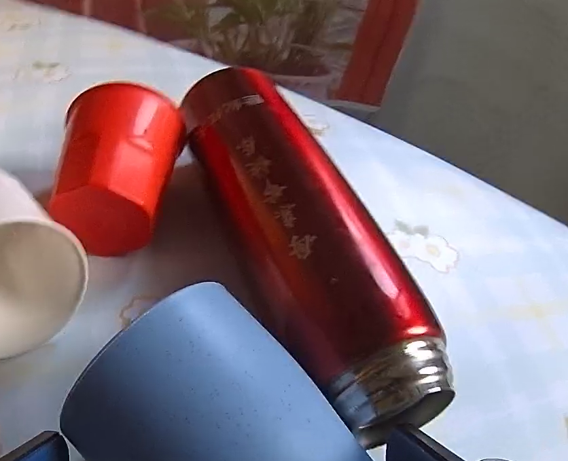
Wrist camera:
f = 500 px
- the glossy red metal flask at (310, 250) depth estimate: 7.3 inches
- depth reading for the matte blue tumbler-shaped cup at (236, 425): 4.1 inches
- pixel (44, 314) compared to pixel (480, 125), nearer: pixel (44, 314)
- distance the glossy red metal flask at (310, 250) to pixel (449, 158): 48.6 inches
